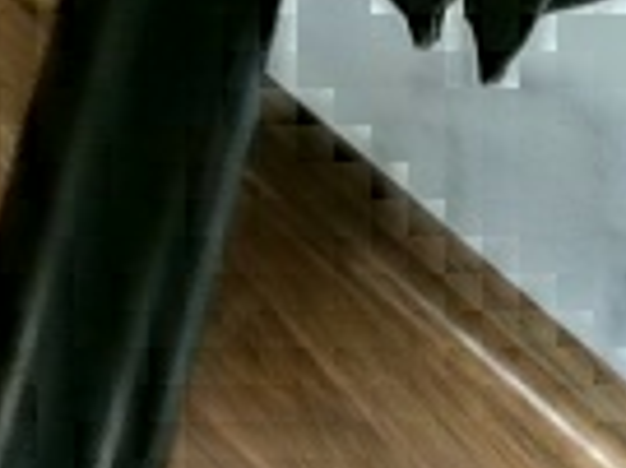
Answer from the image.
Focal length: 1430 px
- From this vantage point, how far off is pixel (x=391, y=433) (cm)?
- ~19.9 cm.
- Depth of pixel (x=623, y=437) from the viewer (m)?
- ~0.204 m.
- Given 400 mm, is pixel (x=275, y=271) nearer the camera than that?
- Yes.
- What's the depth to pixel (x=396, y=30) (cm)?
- ~23.3 cm.
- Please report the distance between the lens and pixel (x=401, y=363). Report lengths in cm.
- ~20.2 cm.
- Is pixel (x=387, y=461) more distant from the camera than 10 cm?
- Yes.
